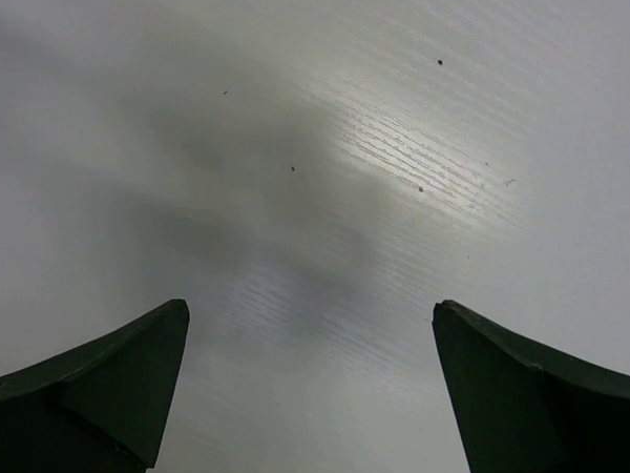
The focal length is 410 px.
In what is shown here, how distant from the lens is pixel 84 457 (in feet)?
0.264

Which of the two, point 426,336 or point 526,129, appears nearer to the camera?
point 526,129

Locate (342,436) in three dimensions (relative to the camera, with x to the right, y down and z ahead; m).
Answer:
(0.015, 0.109, 0.221)

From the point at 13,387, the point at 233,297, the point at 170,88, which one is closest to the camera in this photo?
the point at 13,387

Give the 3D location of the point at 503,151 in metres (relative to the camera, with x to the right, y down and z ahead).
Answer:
(0.086, -0.038, 0.187)

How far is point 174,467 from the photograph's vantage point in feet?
0.739

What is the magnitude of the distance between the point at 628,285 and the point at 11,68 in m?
0.303

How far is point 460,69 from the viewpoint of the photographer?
0.179 m

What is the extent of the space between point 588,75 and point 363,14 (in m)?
0.102

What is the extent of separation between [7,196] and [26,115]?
0.127 feet

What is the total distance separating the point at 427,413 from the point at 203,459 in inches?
4.97

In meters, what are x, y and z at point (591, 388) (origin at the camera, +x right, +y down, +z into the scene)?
(0.047, 0.026, 0.068)

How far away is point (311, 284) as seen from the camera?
20.1 cm

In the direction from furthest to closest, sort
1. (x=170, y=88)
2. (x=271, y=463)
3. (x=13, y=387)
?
(x=271, y=463) > (x=170, y=88) > (x=13, y=387)

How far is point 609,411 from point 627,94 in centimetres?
17.7

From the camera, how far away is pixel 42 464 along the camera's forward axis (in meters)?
0.068

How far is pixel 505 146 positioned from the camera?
18.7 cm

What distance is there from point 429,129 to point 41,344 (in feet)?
0.714

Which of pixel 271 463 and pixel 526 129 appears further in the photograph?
pixel 271 463

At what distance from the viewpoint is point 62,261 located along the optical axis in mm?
198

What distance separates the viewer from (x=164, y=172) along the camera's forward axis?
189 mm

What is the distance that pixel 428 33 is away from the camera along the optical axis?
176 mm

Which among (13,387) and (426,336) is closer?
(13,387)
